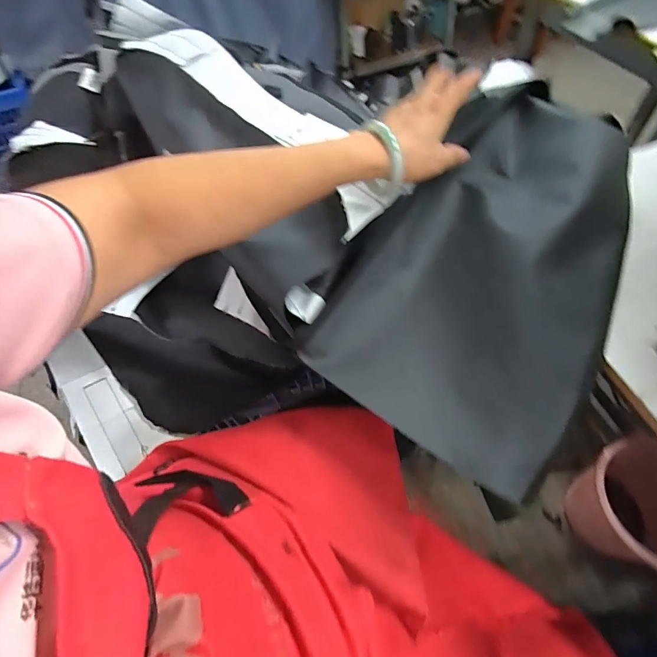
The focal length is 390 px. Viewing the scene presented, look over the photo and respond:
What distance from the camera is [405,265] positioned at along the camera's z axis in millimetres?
419

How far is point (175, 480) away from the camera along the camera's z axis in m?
0.40

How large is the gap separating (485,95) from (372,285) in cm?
28.1

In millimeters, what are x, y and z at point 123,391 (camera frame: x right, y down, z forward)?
(-307, 94, 598)

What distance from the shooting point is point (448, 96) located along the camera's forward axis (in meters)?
0.37

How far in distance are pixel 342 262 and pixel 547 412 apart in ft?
0.79

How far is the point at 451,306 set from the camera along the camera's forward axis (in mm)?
409

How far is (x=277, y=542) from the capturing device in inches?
13.55

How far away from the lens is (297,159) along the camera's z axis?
1.149ft

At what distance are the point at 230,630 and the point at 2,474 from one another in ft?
0.58

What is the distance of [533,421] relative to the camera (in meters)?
0.35

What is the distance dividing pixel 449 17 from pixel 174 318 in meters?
1.97

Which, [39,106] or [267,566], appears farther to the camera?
[39,106]

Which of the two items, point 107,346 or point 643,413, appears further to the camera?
point 107,346

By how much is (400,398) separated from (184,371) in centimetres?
37.7

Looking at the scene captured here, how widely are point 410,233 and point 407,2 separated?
2055 millimetres

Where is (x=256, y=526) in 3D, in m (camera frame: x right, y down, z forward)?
(-0.063, 0.173, 0.348)

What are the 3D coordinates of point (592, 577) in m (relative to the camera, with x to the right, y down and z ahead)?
(0.530, 0.498, 0.780)

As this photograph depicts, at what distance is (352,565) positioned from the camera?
382 mm

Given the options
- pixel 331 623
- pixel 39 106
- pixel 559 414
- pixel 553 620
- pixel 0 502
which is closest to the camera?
pixel 0 502

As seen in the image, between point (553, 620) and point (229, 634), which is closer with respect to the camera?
point (229, 634)

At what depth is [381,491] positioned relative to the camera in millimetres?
447

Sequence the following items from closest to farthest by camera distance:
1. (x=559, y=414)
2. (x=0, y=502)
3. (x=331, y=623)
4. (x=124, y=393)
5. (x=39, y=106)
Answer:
(x=0, y=502)
(x=331, y=623)
(x=559, y=414)
(x=124, y=393)
(x=39, y=106)
